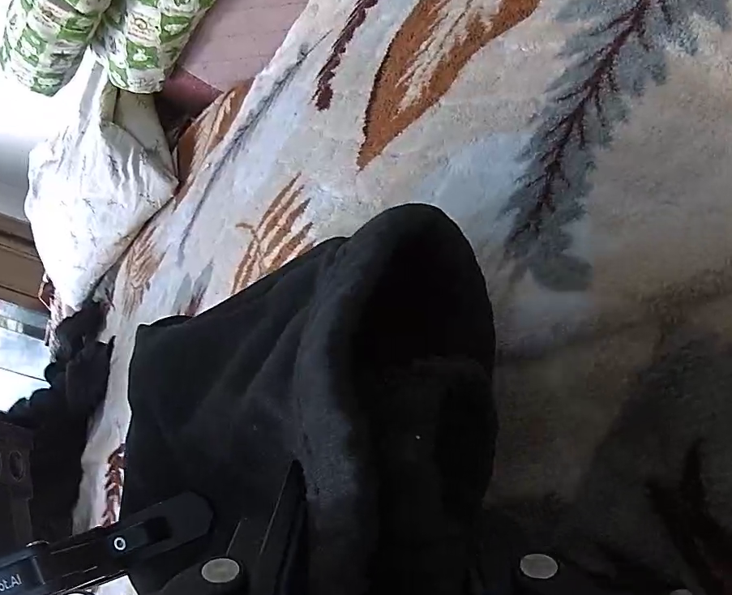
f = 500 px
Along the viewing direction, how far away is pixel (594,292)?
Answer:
125mm.
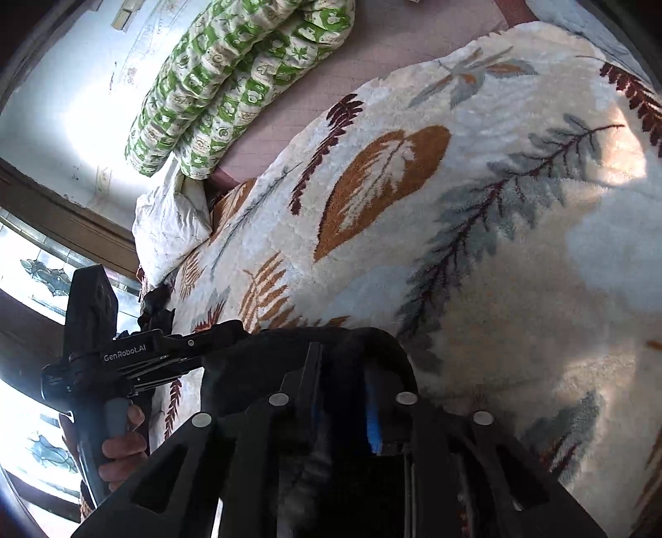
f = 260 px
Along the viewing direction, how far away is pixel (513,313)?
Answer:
108mm.
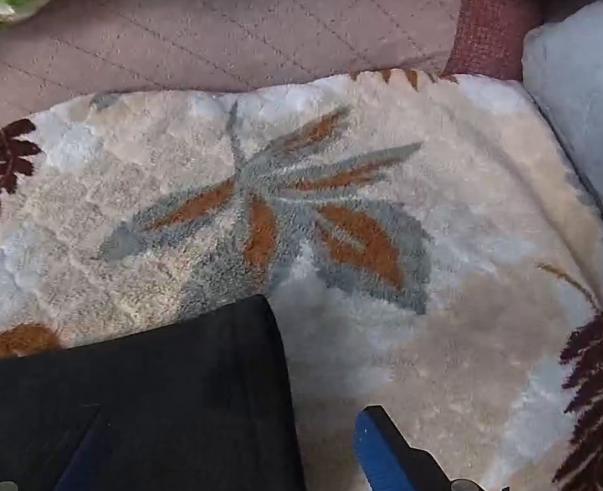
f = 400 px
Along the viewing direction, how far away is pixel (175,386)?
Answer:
137mm.
